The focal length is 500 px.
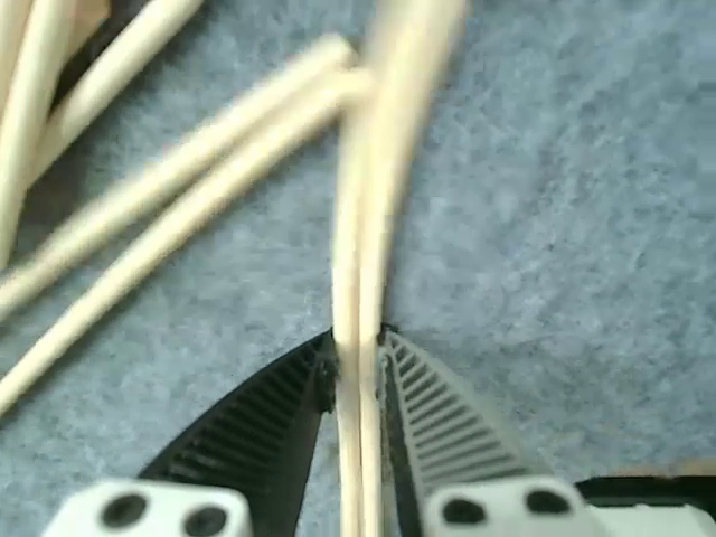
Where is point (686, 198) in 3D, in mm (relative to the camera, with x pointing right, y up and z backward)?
(67, 14, -104)

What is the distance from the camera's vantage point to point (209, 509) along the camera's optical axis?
0.073 m

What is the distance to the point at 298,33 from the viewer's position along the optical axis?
0.293 ft

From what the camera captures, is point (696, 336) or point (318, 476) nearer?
point (696, 336)

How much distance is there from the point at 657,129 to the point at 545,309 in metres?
0.044

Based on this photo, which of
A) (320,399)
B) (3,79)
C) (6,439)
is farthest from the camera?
(6,439)

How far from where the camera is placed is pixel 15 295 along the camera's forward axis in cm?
11.6

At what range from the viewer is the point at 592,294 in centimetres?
11.5

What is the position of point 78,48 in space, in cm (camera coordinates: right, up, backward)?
(-5.0, 3.9, -9.1)

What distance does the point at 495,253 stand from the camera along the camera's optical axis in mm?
110

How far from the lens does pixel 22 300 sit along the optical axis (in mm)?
118

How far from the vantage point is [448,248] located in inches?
4.31

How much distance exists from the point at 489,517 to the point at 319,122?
0.073 metres

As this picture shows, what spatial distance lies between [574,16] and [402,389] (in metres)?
0.076

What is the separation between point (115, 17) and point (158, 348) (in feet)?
0.240

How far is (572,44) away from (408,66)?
29mm

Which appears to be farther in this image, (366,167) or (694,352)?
(694,352)

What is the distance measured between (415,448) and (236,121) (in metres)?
0.069

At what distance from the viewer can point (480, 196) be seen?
10.3 centimetres

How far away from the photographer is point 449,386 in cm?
10.2

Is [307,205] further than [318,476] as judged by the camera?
No

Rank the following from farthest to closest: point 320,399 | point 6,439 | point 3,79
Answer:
point 6,439, point 320,399, point 3,79

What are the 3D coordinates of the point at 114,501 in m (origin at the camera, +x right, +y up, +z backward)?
(-0.035, -0.034, -0.074)
